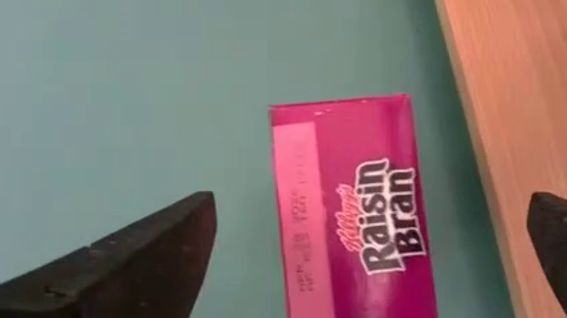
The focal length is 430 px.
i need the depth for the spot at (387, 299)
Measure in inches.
Depth: 4.2 in.
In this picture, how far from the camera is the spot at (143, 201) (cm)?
The spot at (143, 201) sits about 24.0 cm away.
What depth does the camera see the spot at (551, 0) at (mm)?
It's about 215 mm away.
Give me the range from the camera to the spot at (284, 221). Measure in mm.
The depth is 114 mm.
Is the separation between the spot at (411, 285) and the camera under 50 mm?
No.
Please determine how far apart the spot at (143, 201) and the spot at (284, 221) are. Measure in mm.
Estimated: 146 mm.
